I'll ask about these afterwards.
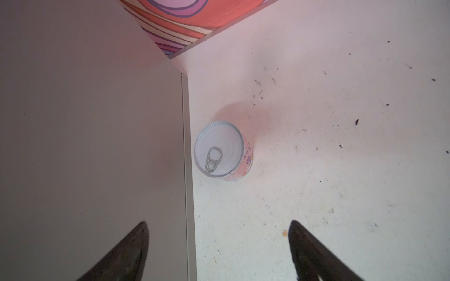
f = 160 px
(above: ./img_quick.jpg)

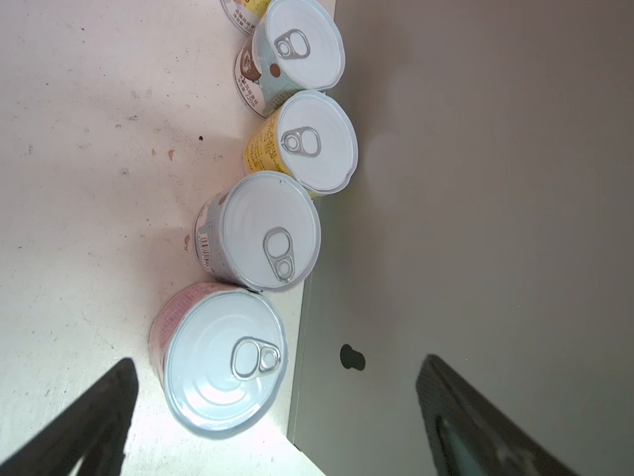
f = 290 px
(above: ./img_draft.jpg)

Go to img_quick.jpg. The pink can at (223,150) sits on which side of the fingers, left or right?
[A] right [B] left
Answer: [A]
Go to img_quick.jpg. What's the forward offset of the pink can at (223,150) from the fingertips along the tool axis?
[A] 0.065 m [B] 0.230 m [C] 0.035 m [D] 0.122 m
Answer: [D]
